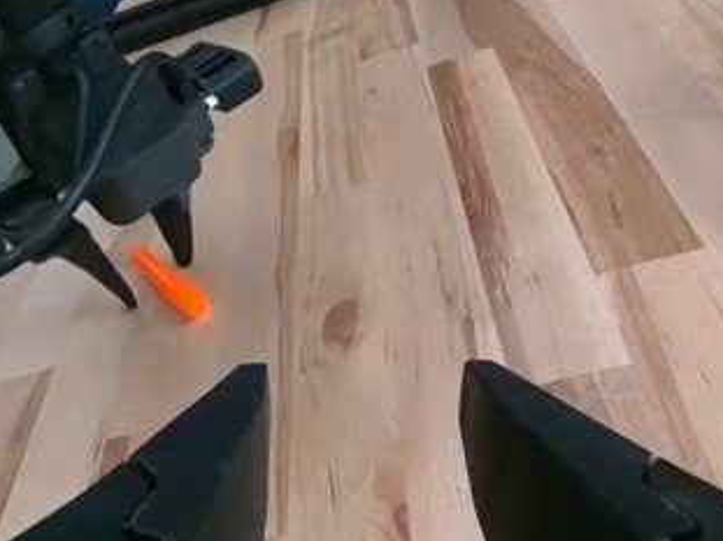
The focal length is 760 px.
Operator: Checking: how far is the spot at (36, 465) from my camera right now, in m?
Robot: Around 0.331 meters.
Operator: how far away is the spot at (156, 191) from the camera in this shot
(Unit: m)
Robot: Around 0.309 meters.
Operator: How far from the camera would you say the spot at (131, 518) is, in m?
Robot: Around 0.062 meters.
